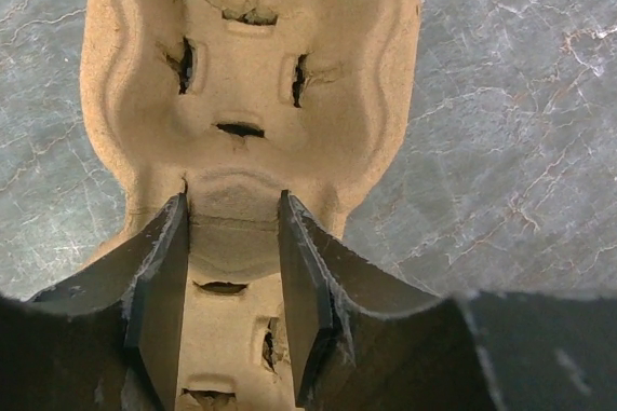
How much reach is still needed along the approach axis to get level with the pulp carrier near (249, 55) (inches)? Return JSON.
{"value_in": 2.7}

